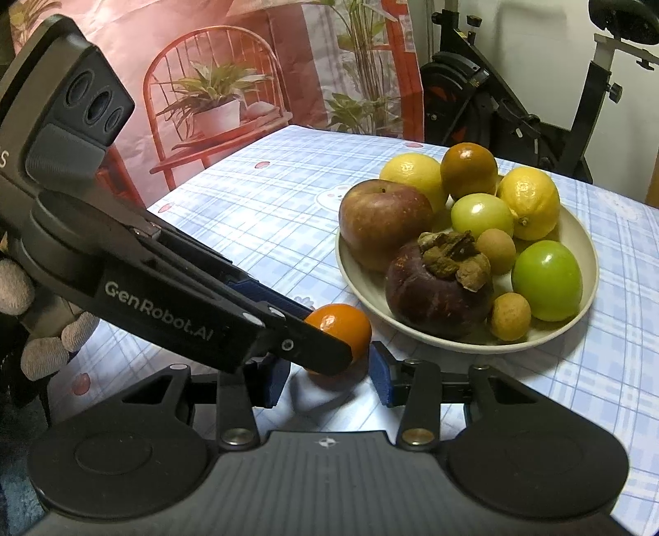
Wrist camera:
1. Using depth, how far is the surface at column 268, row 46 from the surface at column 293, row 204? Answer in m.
I get 0.693 m.
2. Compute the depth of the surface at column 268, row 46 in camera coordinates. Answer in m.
That's 0.693 m.
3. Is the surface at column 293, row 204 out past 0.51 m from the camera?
No
